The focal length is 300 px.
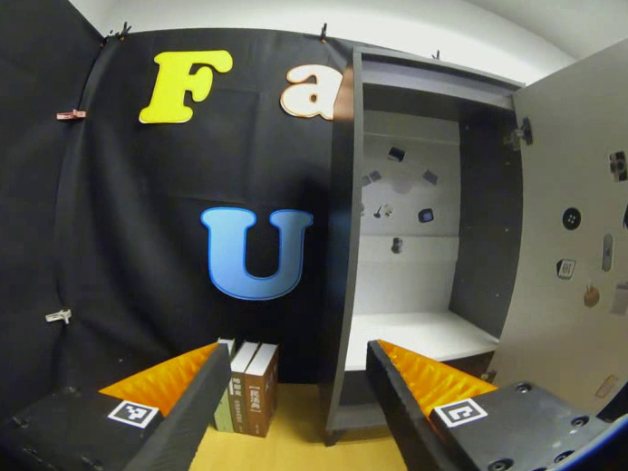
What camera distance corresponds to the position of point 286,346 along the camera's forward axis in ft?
2.879

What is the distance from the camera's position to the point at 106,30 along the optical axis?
63.6 cm

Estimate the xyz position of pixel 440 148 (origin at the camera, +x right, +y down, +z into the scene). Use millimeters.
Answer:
(383, -286, 768)

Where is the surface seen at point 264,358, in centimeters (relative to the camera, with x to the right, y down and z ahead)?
(-10.7, 31.7, 59.4)

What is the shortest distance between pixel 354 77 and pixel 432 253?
0.567m

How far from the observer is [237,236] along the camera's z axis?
82.3 centimetres

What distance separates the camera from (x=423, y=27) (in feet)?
3.000

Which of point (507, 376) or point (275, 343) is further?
point (275, 343)

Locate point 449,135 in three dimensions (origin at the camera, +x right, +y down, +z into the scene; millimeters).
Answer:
(418, -335, 768)

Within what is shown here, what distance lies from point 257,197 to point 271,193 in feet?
0.141

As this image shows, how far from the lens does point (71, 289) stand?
25.07 inches

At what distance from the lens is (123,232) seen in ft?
2.340

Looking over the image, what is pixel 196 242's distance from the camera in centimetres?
80.2

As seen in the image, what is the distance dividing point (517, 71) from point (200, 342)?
1.972 metres

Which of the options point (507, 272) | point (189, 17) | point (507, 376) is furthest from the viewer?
point (189, 17)

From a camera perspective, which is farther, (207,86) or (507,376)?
(207,86)

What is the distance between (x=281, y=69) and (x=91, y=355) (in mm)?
1277

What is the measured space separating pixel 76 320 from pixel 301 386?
0.765 meters

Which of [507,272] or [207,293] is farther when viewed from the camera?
[207,293]

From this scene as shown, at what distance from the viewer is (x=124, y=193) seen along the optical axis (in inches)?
27.89

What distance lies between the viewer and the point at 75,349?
601mm

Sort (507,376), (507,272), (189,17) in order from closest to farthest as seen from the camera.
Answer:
(507,376) < (507,272) < (189,17)

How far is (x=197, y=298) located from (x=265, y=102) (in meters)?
0.725
